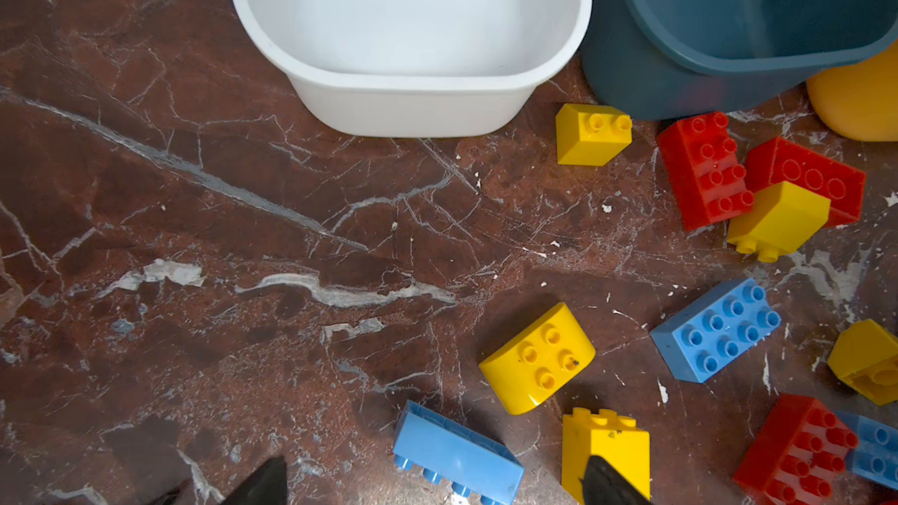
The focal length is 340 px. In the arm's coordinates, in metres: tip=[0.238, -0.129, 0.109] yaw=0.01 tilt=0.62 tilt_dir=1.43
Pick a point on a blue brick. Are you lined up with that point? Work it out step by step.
Blue brick: at (455, 463)
Spot straight below the gripper: (414, 420)
Offset right in the image ≈ 0.020 m
Offset up in the image ≈ -0.019 m
Image right, in the arm's axes = (cos(yaw), sin(yaw)) = (cos(0.01), sin(0.01)) = (1.000, 0.010)
Image up, in the arm's axes = (-sin(yaw), cos(yaw)) = (-0.010, 1.000)
Move = offset right × image right + offset up × image up = 0.020 × (1.000, 0.010) + (-0.019) × (-0.010, 1.000) = (0.020, -0.019) m
Target = tip + move = (0.238, -0.129) + (0.020, -0.019) = (0.258, -0.148) m
Length of the move = √(0.020² + (-0.019)²) = 0.028 m
Lined up (within 0.02 m)? 0.028 ≥ 0.02, so no
